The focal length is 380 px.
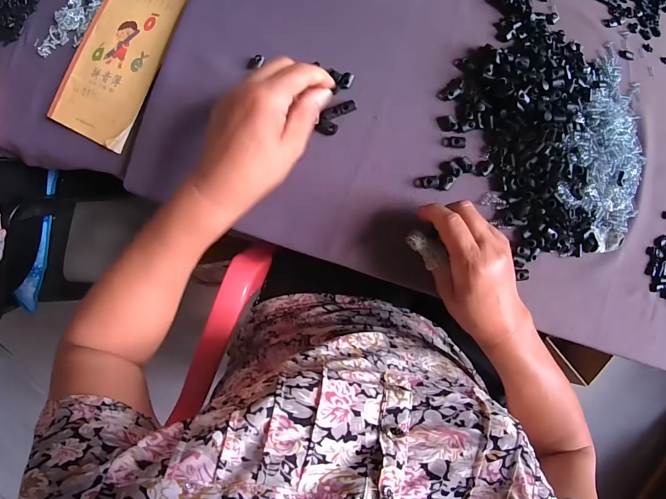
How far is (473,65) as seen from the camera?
0.323 m

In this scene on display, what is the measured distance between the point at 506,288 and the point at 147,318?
0.987 feet

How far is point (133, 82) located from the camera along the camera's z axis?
0.371 m

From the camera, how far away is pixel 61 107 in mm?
373

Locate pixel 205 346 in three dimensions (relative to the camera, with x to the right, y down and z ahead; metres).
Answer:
(-0.144, 0.112, 0.408)

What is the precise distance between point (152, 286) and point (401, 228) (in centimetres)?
22.2

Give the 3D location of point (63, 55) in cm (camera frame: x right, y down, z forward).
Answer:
(-36.7, -27.1, 37.7)

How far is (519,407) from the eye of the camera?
1.045 feet

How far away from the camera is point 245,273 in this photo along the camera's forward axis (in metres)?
0.416

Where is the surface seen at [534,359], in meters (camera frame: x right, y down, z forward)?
(0.193, 0.104, 0.313)

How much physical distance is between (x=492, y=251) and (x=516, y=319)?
0.264ft

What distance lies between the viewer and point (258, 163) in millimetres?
251

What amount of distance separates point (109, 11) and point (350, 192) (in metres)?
0.396

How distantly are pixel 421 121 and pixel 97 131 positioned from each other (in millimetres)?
366

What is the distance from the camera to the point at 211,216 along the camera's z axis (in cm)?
26.2

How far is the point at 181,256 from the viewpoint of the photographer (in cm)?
27.8

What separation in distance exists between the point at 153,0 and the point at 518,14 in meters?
0.425

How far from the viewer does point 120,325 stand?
0.879ft
